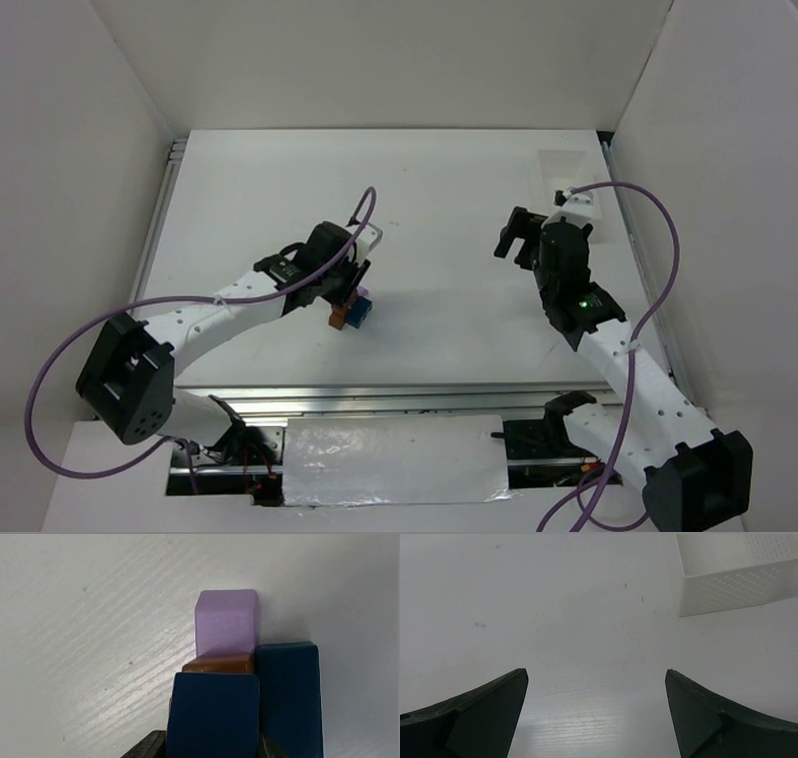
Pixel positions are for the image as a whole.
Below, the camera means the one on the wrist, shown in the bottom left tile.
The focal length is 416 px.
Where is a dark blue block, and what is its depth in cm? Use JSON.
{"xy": [212, 736], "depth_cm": 13.1}
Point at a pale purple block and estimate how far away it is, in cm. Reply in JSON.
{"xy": [227, 622], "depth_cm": 20.3}
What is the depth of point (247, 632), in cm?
20.3
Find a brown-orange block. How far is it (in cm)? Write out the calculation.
Position in the image: (219, 663)
Endpoints: (185, 663), (253, 663)
Span in the image = 253 − 185 = 68 px
Real span ≈ 3.0 cm
Depth = focal length × real span ÷ span in the image = 416 × 3.0 ÷ 68 = 18.4 cm
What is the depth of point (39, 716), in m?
0.250
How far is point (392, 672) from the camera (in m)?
0.224
